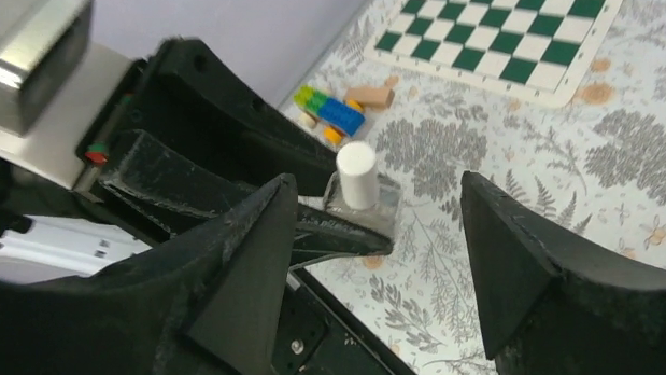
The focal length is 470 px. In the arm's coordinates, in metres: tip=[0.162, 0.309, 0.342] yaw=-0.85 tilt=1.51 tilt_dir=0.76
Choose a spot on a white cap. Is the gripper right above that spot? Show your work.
White cap: pixel (357, 164)
Going straight down, the gripper lands at: (566, 357)
Offset right in the picture: about -0.018 m
Offset up in the picture: about 0.022 m
Picture right, in the arm's axes = (cos(yaw), sin(yaw)) = (cos(-0.85), sin(-0.85)) = (0.660, -0.751)
Picture up, in the arm's axes = (-sin(yaw), cos(yaw)) = (0.751, 0.660)
Move = offset right * picture right + offset up * picture up = -0.018 * (0.660, -0.751) + 0.022 * (0.751, 0.660) = (0.005, 0.028) m
Target = tip + move = (0.162, 0.309) + (0.005, 0.028) = (0.167, 0.337) m
Length of the move = sqrt(0.005^2 + 0.028^2) = 0.028 m
Lined up (within 0.02 m)? 0.028 >= 0.02, so no
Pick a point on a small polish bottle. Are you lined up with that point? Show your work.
Small polish bottle: pixel (360, 197)
Going straight down, the gripper lands at: (566, 357)
Offset right in the picture: about -0.027 m
Offset up in the picture: about 0.018 m
Picture right, in the arm's axes = (cos(yaw), sin(yaw)) = (cos(-0.85), sin(-0.85)) = (0.660, -0.751)
Picture up, in the arm's axes = (-sin(yaw), cos(yaw)) = (0.751, 0.660)
Move = offset right * picture right + offset up * picture up = -0.027 * (0.660, -0.751) + 0.018 * (0.751, 0.660) = (-0.004, 0.032) m
Target = tip + move = (0.162, 0.309) + (-0.004, 0.032) = (0.158, 0.341) m
Length of the move = sqrt((-0.004)^2 + 0.032^2) = 0.032 m
Lined up (within 0.02 m)? 0.032 >= 0.02, so no
